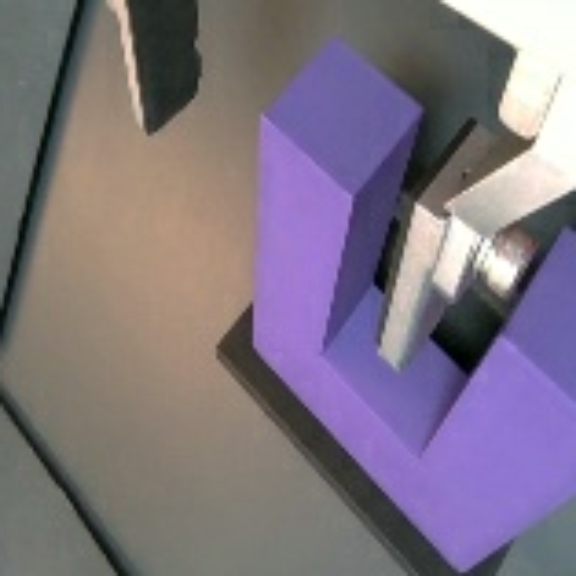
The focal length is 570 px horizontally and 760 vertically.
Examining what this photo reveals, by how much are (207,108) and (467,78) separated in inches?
4.49

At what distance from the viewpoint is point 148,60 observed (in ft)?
0.504

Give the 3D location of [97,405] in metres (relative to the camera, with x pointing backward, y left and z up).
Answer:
(-0.321, 0.110, -0.051)

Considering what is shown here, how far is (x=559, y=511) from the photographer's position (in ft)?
0.708

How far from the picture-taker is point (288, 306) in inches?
7.49

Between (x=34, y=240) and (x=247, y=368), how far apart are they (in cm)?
17.3

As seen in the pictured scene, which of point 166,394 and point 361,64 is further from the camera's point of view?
point 166,394

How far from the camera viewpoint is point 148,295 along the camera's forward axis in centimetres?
29.4

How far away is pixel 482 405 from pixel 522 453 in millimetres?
13

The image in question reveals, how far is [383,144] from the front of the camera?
0.478 ft

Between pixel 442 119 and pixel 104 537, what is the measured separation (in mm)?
257

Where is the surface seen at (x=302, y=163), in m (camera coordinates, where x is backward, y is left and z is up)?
(-0.144, -0.003, 0.023)

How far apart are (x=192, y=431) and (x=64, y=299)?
10.0 cm

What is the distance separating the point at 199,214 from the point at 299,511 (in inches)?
4.55

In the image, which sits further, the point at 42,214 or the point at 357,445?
the point at 42,214

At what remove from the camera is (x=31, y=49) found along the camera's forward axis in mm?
287

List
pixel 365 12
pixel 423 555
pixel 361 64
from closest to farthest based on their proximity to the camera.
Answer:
pixel 361 64 → pixel 423 555 → pixel 365 12

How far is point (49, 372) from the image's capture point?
33.7 cm

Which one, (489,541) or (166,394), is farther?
(166,394)

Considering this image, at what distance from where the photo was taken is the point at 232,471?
28.2 cm

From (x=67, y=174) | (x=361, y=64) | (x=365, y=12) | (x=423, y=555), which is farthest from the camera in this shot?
(x=67, y=174)

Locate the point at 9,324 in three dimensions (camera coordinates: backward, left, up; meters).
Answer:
(-0.349, 0.177, -0.017)

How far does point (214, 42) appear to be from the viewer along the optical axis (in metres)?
0.259
